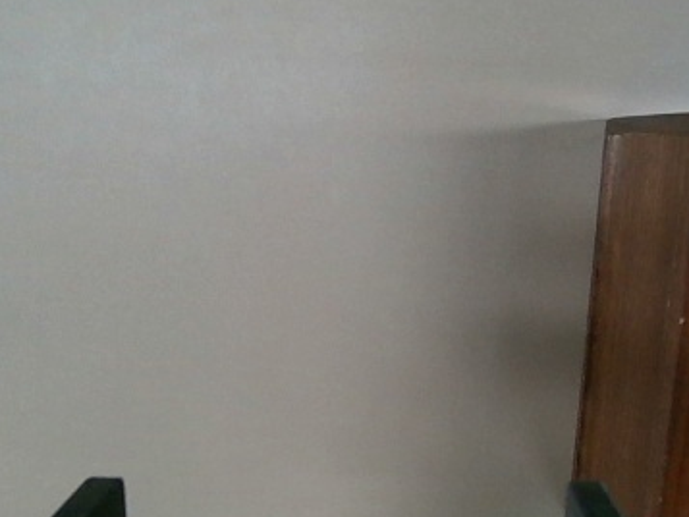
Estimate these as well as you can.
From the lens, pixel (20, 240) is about 66 centimetres away.
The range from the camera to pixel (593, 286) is 60 centimetres.
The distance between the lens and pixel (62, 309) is 66 centimetres.
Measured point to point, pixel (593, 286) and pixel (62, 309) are 45 centimetres apart.
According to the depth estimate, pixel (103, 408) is 68 centimetres from the camera.
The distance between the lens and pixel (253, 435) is 66 centimetres.
